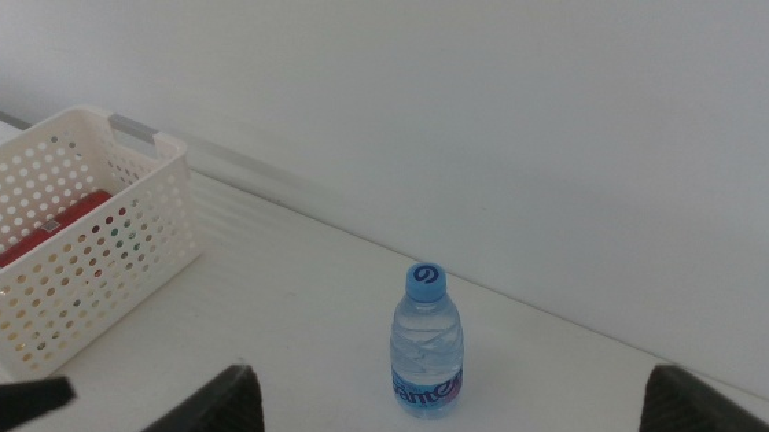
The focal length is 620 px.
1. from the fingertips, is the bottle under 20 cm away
no
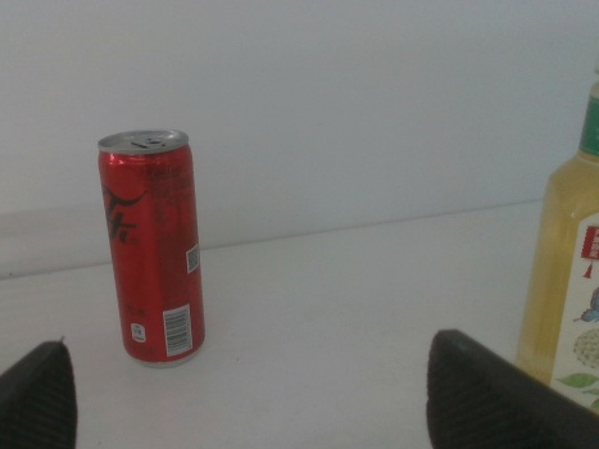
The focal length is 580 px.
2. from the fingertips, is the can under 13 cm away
no
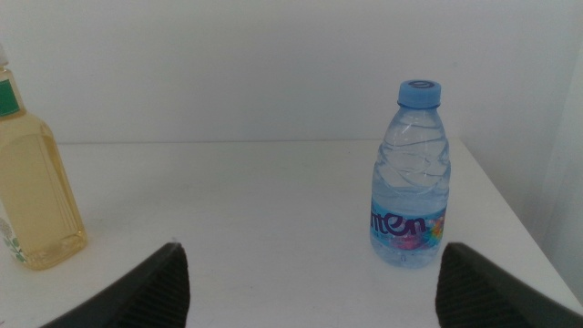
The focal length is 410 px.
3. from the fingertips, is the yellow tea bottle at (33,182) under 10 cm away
no
